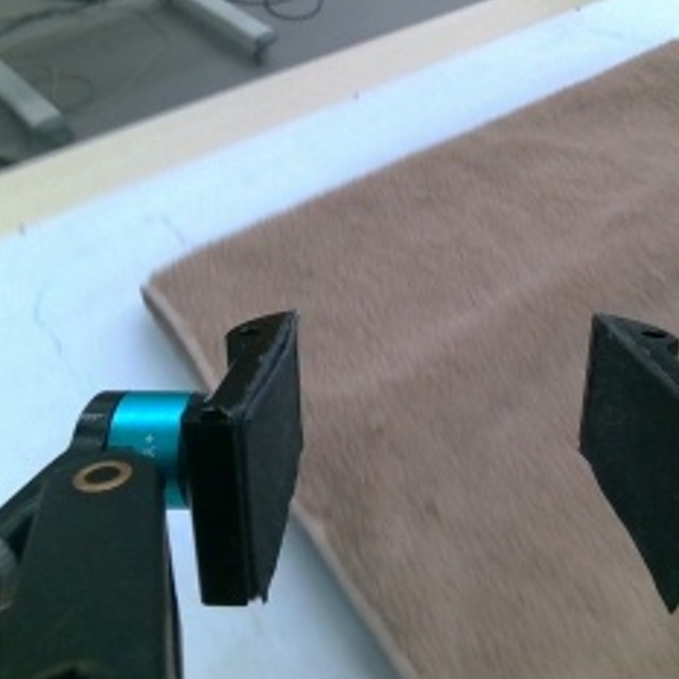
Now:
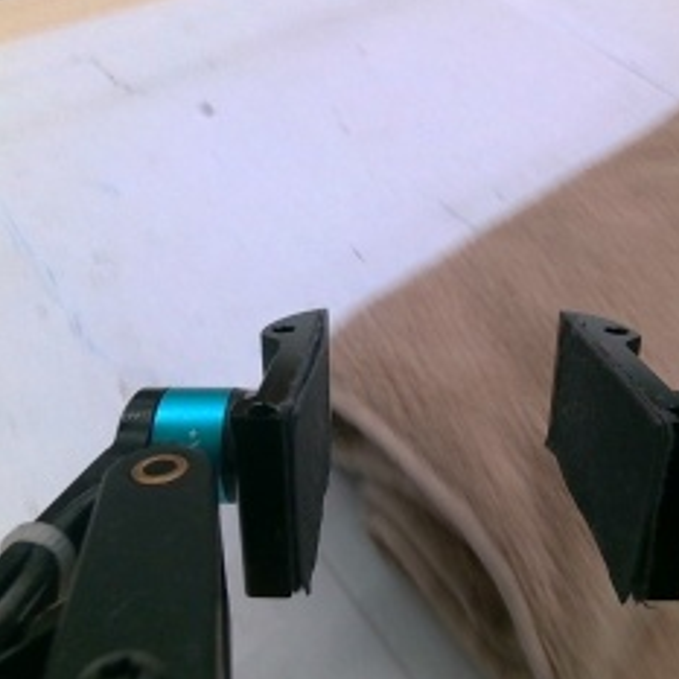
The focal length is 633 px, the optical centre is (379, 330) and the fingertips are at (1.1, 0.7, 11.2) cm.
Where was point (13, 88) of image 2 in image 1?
[94, 252]
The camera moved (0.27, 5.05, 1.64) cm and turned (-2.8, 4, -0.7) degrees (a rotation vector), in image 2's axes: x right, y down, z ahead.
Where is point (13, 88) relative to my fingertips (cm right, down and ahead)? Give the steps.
Same point in image 1: (94, 252)
Lens distortion: small
Without the rotation = (94, 252) rotated by (2.8, -4, 0.7) degrees = (38, 213)
Disparity in y = 213 - 88 = 125 px
Pixels from centre = 213 - 330 = -117 px
Depth = (focal length * move down - pixels from centre * move ahead) / disparity = (633 * 5.05 - (-117) * 1.64) / 125 = (3196.65 - (-191.88)) / 125 = 3388.53 / 125 = 27.1 cm
Right of the camera ≈ -15.8 cm
Down from the camera ≈ -10.5 cm
From the fingertips = (right, down, depth) - fingertips = (-15.8, -10.5, 27.1) - (1.1, 0.7, 11.2) = (-16.9, -11.2, 15.9) cm
Between the fingers? no
